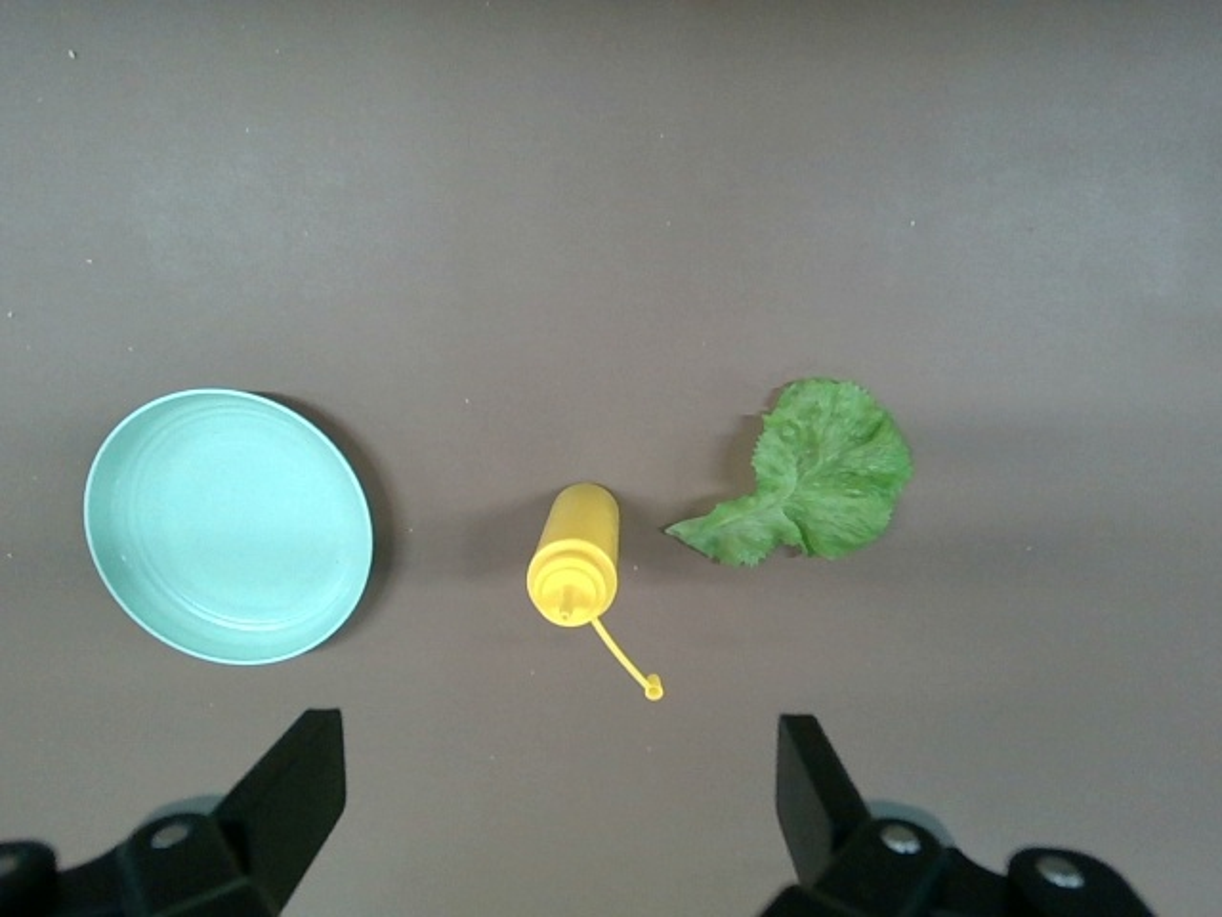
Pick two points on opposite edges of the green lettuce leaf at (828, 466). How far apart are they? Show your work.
Real size: about 14.0 cm
Opposite edges: (747, 564), (879, 405)
Size in pixels = sqrt((879 - 747)^2 + (564 - 405)^2) = 207 px
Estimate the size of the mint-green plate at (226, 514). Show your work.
Real size: about 19.6 cm
Opposite edges: (86, 527), (371, 527)
Size in pixels = 371 - 86 = 285 px
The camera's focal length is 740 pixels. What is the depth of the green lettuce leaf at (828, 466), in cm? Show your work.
Distance = focal length * real size / size in pixels = 740 * 14.0 / 207 = 50.0 cm
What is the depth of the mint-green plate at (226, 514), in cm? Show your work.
Distance = focal length * real size / size in pixels = 740 * 19.6 / 285 = 50.9 cm
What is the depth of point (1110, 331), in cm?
48.5
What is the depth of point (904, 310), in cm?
48.5
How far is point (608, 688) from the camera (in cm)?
55.1
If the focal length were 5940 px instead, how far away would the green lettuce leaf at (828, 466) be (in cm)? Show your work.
Distance = focal length * real size / size in pixels = 5940 * 14.0 / 207 = 401.7 cm
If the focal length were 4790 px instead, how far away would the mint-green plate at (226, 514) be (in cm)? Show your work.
Distance = focal length * real size / size in pixels = 4790 * 19.6 / 285 = 329.4 cm
